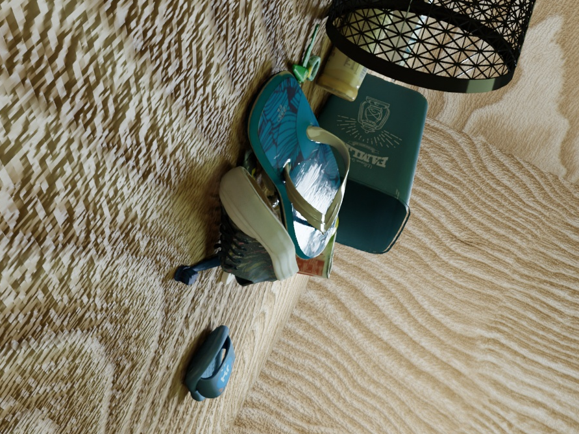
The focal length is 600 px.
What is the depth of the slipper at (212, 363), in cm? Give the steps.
Opposite edges: (227, 326), (195, 400)
True size parallel to the image plane ≈ 12.6 cm
Size in the image = sqrt((227 - 195)^2 + (400 - 326)^2) = 81 px
Depth = focal length * true size / size in the image = 600 * 12.6 / 81 = 93.3 cm
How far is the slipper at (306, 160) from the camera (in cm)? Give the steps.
Opposite edges: (266, 82), (332, 235)
True size parallel to the image plane ≈ 18.5 cm
Size in the image = sqrt((332 - 266)^2 + (235 - 82)^2) = 167 px
Depth = focal length * true size / size in the image = 600 * 18.5 / 167 = 66.5 cm
